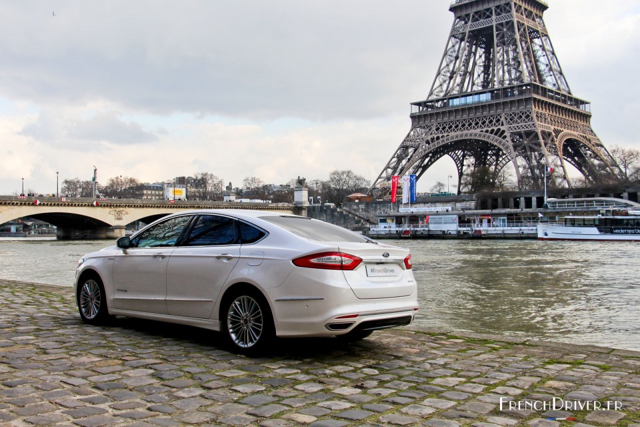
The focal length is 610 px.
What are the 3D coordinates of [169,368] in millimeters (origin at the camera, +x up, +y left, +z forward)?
(-1254, 1222, 4906)

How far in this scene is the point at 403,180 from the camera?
65062 millimetres

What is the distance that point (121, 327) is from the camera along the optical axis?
273 inches

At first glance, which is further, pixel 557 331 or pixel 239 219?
pixel 557 331

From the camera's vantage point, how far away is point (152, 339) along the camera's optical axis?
20.4 ft

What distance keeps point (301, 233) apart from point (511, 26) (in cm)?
6919

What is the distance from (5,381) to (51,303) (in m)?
5.03

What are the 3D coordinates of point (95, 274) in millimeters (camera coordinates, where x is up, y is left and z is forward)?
(-727, 2673, 7227)

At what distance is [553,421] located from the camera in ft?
12.0

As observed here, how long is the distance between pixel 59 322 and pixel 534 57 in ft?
230

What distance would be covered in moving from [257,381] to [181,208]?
6500 centimetres

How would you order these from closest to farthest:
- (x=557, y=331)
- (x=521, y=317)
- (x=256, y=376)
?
(x=256, y=376)
(x=557, y=331)
(x=521, y=317)

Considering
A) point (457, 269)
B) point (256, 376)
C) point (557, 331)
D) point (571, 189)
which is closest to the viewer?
point (256, 376)

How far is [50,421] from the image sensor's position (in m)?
3.54

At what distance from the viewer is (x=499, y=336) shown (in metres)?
6.80

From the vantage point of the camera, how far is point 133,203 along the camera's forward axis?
6309 cm

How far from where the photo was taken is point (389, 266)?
5.59 m

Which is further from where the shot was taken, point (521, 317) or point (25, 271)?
point (25, 271)

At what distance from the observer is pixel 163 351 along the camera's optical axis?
5.56m

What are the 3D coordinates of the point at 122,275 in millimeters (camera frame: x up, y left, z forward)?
(-685, 2197, 6738)

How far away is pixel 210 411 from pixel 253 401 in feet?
1.09

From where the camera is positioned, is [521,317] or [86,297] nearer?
[86,297]

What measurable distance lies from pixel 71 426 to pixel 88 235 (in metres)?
70.0
